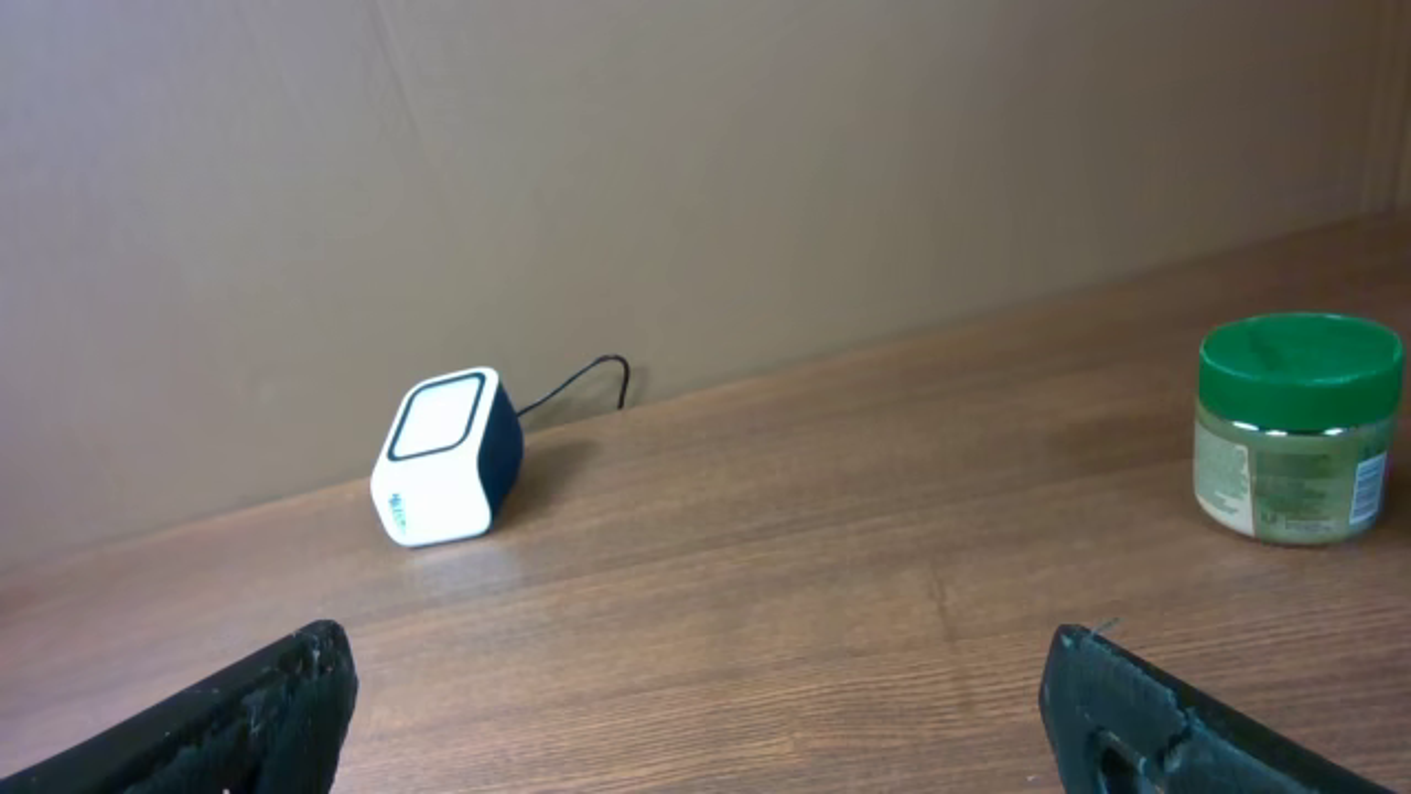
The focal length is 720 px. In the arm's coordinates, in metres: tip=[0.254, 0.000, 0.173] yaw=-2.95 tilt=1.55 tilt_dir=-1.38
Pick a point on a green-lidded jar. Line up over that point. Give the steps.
Green-lidded jar: pixel (1301, 371)
Spot straight below the gripper: below the image
Error right in the image ≈ 0.219 m
Error up in the image ≈ 0.190 m
Image right, in the arm's axes = (cos(yaw), sin(yaw)) = (cos(-2.95), sin(-2.95)) = (-0.982, -0.190)
Image up, in the arm's axes = (-sin(yaw), cos(yaw)) = (0.190, -0.982)
Move = error right × image right + error up × image up = 0.219 × (-0.982, -0.190) + 0.190 × (0.190, -0.982) = (-0.179, -0.228) m
Goal = tip + move = (0.254, 0.000) + (-0.179, -0.228) = (0.075, -0.228) m
Length of the move = √((-0.179)² + (-0.228)²) = 0.290 m
Lined up already (within 0.02 m)? 0.290 ≥ 0.02, so no
